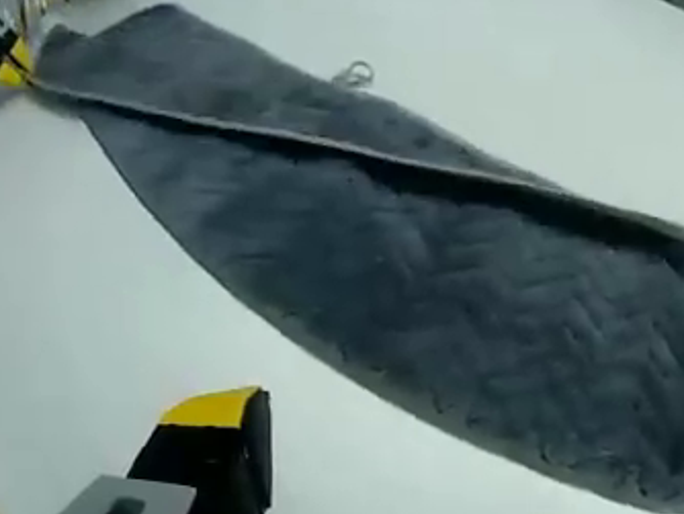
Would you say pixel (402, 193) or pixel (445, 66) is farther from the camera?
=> Pixel (445, 66) is farther.
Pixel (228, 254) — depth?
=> It's 23.6 cm away.
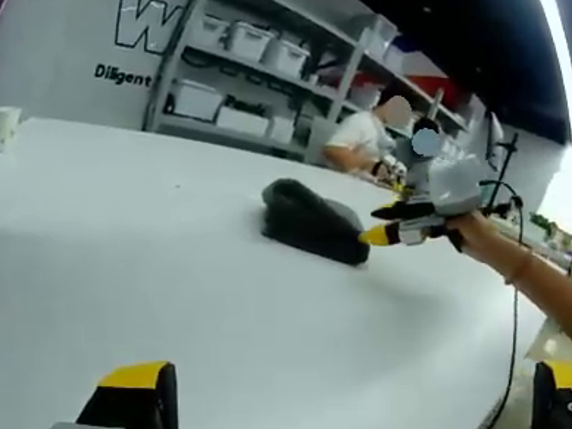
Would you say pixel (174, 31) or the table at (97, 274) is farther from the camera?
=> Pixel (174, 31) is farther.
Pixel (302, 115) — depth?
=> It's 327.0 cm away.
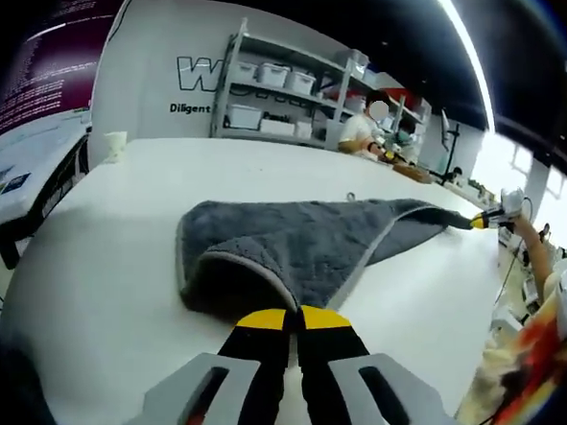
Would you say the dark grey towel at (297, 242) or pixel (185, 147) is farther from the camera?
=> Pixel (185, 147) is farther.
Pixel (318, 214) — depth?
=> It's 33.3 cm away.
